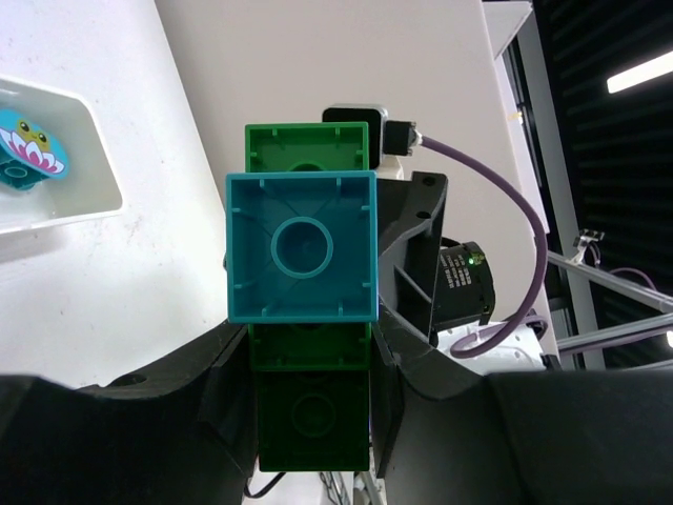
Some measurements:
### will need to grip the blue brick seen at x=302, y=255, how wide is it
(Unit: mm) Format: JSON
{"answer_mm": 33}

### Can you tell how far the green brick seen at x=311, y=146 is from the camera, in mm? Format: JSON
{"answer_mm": 111}

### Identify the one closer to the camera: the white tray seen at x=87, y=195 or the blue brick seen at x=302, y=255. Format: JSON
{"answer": "blue brick"}

